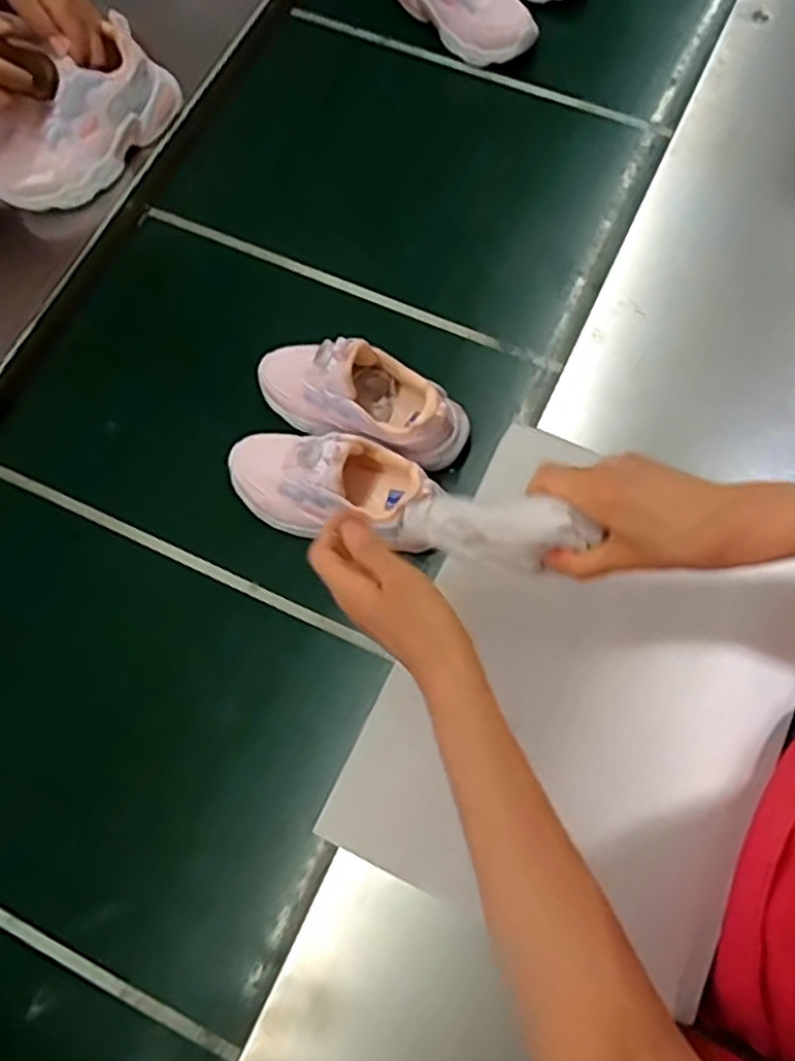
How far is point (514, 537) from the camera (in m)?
0.425
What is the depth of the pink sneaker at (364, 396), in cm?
63.9
